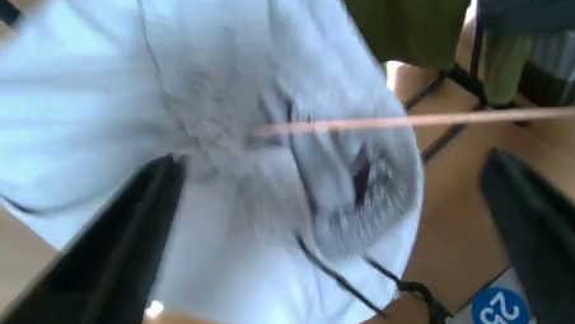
Q: Could you check if the surface at (551, 169) is closer to the camera than 2 m?
(A) No
(B) Yes
A: B
Q: depth of the surface at (540, 57)
(A) 1.687 m
(B) 0.919 m
A: B
Q: How do the surface at (452, 104) and the surface at (370, 0) compare, which is closer to the camera?
(A) the surface at (370, 0)
(B) the surface at (452, 104)
A: A
